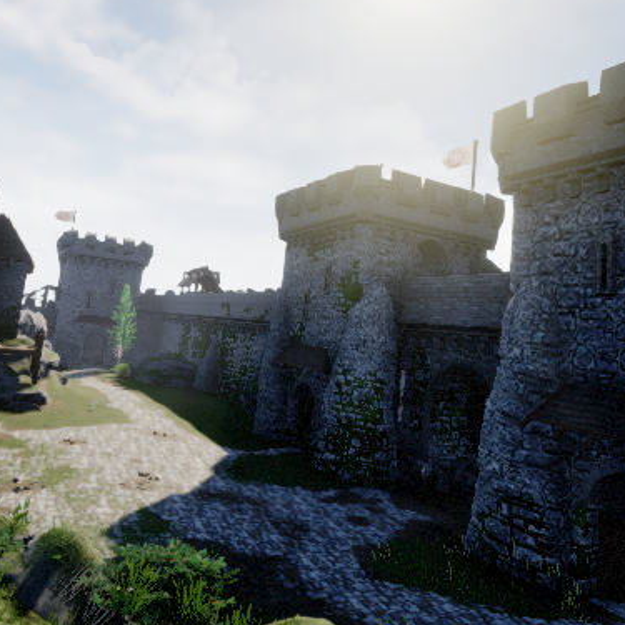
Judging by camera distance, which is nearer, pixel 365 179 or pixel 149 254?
pixel 365 179

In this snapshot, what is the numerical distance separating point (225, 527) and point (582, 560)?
38.2ft

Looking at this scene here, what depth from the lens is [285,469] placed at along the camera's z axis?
2940cm

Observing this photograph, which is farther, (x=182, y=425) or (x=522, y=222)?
(x=182, y=425)

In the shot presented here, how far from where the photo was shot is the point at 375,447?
29.1 m

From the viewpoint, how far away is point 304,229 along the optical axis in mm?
35708

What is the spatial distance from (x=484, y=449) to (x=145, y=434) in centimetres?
1973

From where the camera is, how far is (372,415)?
95.5ft

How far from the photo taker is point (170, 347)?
71925 mm

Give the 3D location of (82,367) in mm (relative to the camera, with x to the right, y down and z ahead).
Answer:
(-27938, 6491, 64087)

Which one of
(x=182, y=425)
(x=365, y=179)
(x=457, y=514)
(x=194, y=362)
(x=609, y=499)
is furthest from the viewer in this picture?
(x=194, y=362)

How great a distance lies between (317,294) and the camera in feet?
112

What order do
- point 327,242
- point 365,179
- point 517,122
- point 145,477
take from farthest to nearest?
point 327,242
point 365,179
point 145,477
point 517,122

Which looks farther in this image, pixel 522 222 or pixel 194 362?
pixel 194 362

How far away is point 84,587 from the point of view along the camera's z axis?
31.0ft

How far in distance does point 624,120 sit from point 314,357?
66.7ft

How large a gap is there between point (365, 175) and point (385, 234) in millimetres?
3669

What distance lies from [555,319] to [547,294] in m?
0.97

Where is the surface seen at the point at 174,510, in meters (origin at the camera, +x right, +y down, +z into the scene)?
(-5.12, 7.17, 20.16)

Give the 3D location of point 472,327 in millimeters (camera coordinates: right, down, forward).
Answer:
(7708, 619, 26636)

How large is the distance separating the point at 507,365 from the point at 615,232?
5979 mm

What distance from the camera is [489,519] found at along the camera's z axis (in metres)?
20.2

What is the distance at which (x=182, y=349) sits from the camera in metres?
67.3
